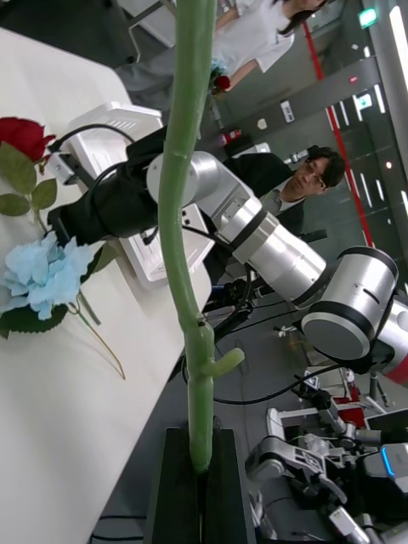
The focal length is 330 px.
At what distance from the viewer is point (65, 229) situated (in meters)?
0.442

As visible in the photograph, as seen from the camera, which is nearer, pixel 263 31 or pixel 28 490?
pixel 28 490

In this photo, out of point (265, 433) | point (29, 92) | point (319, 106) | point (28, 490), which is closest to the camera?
point (28, 490)

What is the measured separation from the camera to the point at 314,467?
4.665ft

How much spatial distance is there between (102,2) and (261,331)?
3.921 meters

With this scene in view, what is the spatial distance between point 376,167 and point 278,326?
8.937ft

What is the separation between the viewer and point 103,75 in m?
0.871

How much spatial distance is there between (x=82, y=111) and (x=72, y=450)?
26.10 inches

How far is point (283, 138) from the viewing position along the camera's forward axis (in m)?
5.049

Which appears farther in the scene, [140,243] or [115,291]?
[140,243]

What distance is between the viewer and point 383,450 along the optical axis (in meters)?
1.770

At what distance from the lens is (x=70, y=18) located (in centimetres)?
234.4

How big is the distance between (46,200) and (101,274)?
0.554ft

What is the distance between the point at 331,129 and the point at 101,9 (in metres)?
3.358

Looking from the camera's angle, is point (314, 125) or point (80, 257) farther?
point (314, 125)

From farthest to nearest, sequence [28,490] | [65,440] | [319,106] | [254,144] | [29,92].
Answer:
[254,144] → [319,106] → [29,92] → [65,440] → [28,490]

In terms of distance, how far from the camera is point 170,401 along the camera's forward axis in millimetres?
2057

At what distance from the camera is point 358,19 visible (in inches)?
176.09

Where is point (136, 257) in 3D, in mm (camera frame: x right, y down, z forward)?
(-133, -31, 678)

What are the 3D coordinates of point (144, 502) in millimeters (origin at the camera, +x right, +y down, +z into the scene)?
(-283, 1123, 1605)

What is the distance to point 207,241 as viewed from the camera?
0.883m

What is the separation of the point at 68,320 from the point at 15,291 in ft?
0.378

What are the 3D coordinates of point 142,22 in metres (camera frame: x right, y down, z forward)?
(-0.611, -2.555, 3.364)
